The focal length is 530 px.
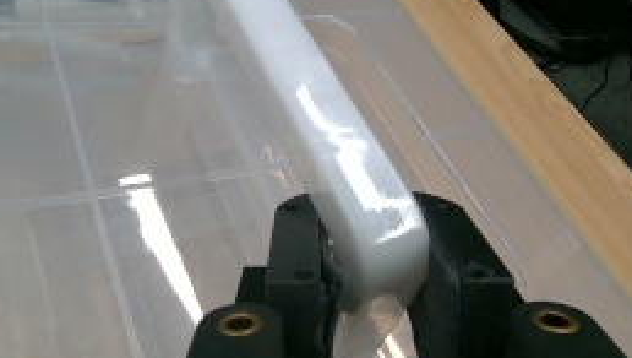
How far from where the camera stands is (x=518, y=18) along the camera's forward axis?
1.645 meters

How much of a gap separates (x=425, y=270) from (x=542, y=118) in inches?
16.15

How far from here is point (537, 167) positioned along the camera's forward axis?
0.422 meters

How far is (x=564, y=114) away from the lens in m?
0.462

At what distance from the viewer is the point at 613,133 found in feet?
4.642

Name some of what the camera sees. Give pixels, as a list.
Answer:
- white bar [295, 62]

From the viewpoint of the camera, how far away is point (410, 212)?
9.1 cm

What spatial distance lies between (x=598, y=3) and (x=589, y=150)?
1.255 metres

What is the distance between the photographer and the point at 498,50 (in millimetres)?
502

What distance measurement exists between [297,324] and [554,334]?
0.114ft

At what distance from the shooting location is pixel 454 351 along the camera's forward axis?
0.076 meters

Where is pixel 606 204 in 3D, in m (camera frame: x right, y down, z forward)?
(0.224, 0.020, 0.407)

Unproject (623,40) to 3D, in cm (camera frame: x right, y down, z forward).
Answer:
(89.0, -40.0, 153.9)

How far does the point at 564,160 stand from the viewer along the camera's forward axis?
430 millimetres
